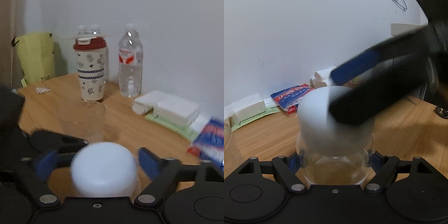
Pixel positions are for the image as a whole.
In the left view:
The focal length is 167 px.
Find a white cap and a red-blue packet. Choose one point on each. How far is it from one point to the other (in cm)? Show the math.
White cap: pixel (103, 167), depth ≈ 12.6 cm
Red-blue packet: pixel (220, 143), depth ≈ 25.4 cm
Offset in the image plane ≈ 23.3 cm
Depth offset = 25.4 − 12.6 = 12.8 cm
Distance = √(offset in the image plane² + depth offset²) = √(23.3² + 12.8²) = 26.6 cm
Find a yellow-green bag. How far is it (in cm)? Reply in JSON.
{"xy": [36, 56], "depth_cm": 68.9}
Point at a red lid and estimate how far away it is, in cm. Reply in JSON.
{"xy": [94, 45], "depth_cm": 39.4}
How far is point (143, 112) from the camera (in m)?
0.415
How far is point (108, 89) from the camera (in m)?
0.591
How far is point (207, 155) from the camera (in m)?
0.249
